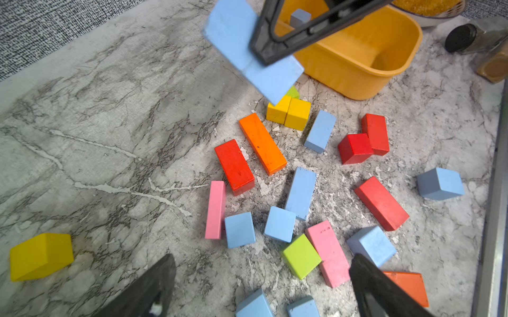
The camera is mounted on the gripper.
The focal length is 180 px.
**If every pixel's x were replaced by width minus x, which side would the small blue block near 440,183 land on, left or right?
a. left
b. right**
a

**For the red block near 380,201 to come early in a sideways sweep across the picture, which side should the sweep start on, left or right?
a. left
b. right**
b

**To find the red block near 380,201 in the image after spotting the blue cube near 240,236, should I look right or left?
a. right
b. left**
a

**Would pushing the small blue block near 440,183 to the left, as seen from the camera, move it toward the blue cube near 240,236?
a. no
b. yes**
b

